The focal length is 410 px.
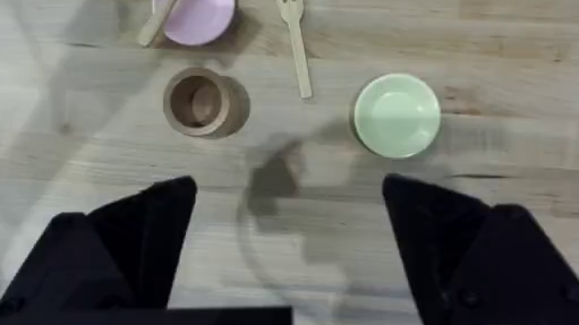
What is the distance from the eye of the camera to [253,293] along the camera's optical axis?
0.404 m

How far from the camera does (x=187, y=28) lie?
0.395 meters

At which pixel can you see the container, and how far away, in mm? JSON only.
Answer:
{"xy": [197, 101], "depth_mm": 388}

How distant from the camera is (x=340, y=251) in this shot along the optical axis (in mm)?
401

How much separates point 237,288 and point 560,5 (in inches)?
16.17

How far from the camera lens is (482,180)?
1.300ft

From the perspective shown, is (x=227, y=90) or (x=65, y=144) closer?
(x=227, y=90)

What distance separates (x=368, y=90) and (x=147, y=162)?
0.224m

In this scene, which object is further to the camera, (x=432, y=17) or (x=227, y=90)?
(x=432, y=17)

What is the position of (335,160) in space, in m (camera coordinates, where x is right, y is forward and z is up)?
(0.045, 0.400, 0.002)

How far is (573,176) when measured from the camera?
0.393 metres

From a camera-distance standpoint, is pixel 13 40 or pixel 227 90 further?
pixel 13 40

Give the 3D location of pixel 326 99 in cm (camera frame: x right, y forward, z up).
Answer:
(3.6, 39.9, 6.1)

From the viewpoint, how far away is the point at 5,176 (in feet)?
1.345

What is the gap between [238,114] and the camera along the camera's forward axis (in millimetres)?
378

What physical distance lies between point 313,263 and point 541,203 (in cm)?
22.3

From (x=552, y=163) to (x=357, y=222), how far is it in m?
0.192

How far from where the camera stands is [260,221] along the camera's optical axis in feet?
1.322
